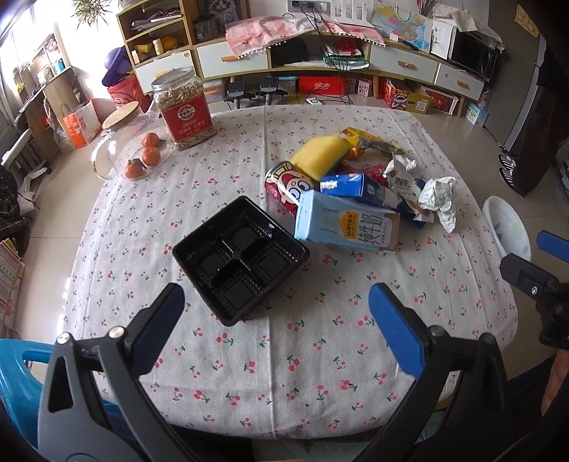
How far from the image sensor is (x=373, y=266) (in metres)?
0.24

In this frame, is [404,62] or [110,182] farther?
[404,62]

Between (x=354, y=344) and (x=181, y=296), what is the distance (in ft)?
0.60

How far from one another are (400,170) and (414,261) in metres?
0.12

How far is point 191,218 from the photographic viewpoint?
0.964ft

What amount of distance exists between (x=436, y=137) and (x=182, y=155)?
1.21m

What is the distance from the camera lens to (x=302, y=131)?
1.275 feet

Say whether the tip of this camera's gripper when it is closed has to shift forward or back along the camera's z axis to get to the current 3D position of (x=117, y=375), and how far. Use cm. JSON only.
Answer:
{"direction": "back", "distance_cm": 8.9}

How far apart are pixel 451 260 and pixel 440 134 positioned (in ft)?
3.63

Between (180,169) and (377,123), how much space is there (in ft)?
1.32

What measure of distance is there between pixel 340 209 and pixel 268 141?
8.94 inches

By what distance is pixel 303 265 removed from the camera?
0.822 ft

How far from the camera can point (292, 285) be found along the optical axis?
0.24m

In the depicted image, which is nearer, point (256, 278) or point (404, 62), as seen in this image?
point (256, 278)

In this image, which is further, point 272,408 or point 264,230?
point 264,230

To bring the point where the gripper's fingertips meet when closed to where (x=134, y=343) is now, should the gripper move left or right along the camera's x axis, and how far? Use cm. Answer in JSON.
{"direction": "left", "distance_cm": 5.1}

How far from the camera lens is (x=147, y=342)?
0.217 feet

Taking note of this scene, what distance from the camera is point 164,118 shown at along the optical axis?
0.32 meters

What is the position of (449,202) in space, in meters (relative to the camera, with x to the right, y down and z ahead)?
(0.211, -0.026, 0.203)

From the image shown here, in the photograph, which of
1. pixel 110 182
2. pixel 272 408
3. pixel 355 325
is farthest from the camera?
pixel 110 182

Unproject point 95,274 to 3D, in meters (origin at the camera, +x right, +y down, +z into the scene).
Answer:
(-0.283, 0.080, 0.250)

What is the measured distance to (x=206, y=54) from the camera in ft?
2.71

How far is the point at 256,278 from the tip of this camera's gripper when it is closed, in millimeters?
99

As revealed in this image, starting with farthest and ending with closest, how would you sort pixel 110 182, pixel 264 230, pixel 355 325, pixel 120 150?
pixel 110 182, pixel 120 150, pixel 264 230, pixel 355 325

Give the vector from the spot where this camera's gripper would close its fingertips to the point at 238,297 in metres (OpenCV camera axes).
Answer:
(-0.040, 0.046, 0.096)

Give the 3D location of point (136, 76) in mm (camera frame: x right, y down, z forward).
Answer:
(-834, -880, 882)

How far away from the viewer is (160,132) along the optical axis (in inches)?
16.84
